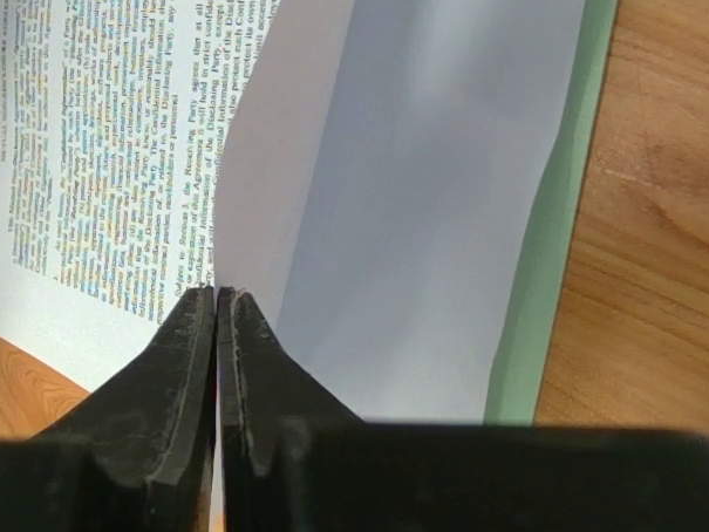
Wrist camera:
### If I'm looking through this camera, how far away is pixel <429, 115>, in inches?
approx. 7.5 in

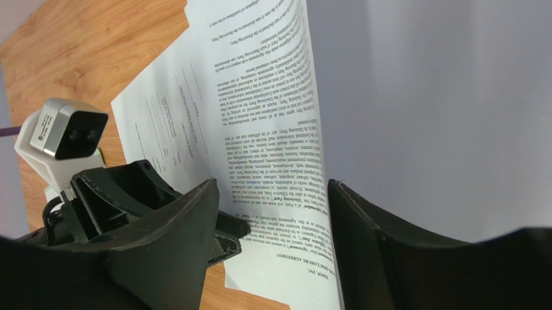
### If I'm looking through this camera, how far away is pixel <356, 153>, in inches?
approx. 7.1 in

